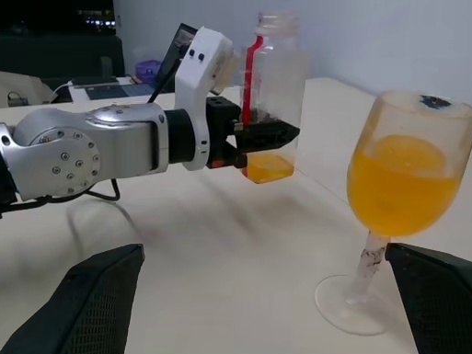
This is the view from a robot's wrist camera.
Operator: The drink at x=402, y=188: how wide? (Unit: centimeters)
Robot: Around 7.2 centimeters, I'd say.
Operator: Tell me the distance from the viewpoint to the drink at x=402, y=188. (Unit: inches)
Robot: Estimated at 8.8 inches.
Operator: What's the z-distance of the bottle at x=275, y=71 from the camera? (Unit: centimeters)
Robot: I'd say 33.1 centimeters.
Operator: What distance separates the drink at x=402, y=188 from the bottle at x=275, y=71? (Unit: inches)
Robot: The distance is about 6.8 inches.
